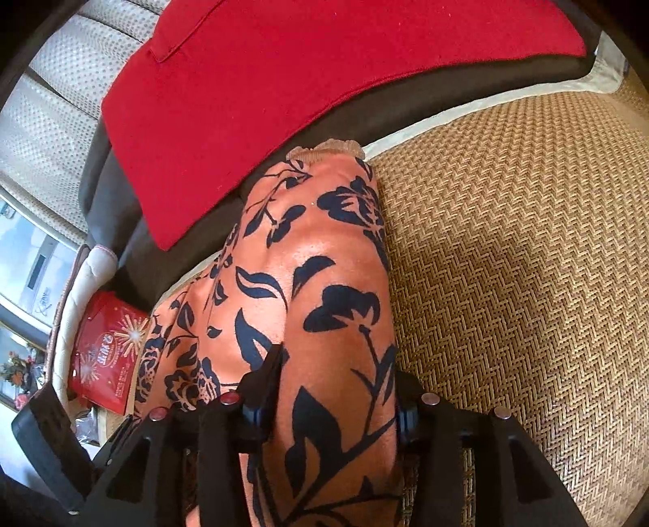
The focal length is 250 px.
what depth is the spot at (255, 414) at The distance from the camera to the spot at (255, 414) is 7.4 cm.
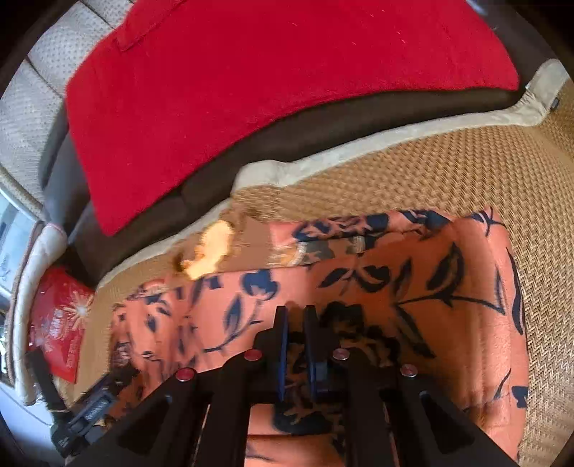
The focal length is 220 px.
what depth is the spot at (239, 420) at The distance from the camera to the spot at (239, 420) is 4.9 cm.
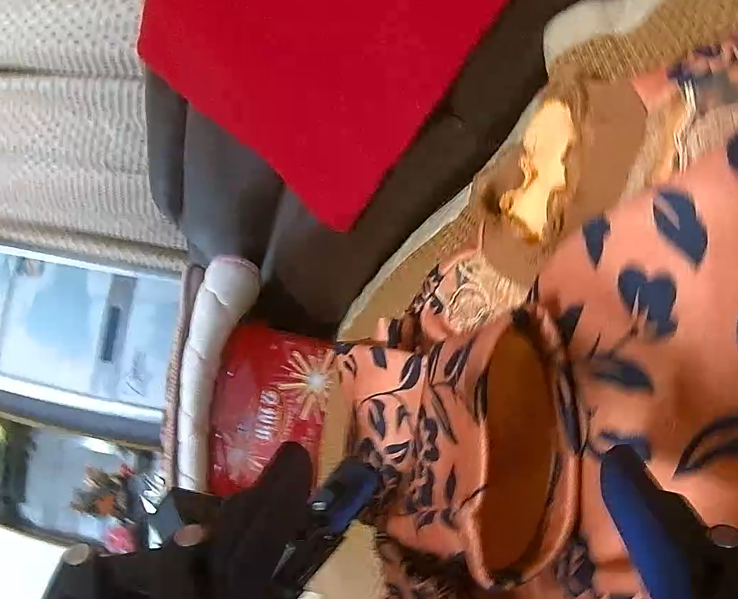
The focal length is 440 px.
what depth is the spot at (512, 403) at The distance from the camera to the spot at (512, 403) is 18.2 cm.
